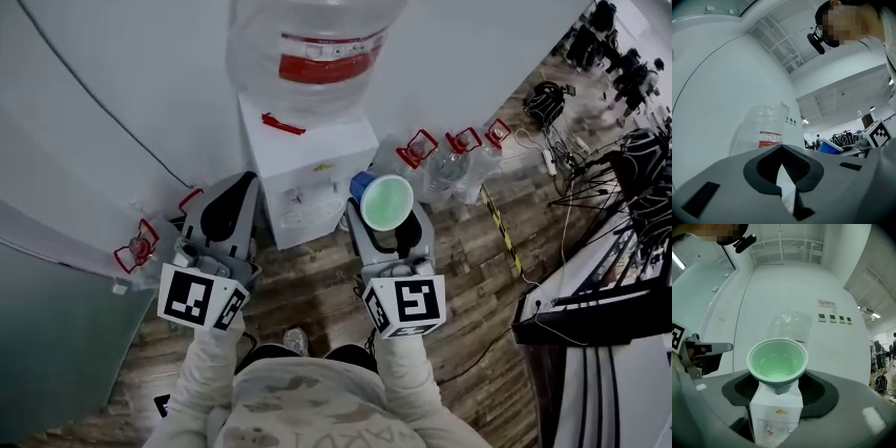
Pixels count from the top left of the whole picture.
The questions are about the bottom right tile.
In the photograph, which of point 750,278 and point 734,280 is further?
point 750,278

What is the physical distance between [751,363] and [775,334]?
11.38 inches

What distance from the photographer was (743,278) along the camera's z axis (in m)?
0.87

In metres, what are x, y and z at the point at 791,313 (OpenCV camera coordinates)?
(0.044, -0.134, 0.382)

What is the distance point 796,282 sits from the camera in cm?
85.8

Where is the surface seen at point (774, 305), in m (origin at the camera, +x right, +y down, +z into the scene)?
(-0.101, -0.360, 0.721)

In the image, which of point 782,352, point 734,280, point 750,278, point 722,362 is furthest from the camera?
point 750,278

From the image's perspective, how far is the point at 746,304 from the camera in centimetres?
73.5

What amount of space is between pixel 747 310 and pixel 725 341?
45.6 centimetres

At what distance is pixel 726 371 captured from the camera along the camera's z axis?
506 millimetres

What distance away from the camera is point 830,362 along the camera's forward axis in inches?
21.31

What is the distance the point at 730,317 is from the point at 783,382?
97.5 centimetres

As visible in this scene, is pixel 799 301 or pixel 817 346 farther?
pixel 799 301

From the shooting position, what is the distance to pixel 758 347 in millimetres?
98

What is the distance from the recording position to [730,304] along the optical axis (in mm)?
723

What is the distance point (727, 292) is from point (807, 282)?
1.22 m

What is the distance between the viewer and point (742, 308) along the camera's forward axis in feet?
2.37
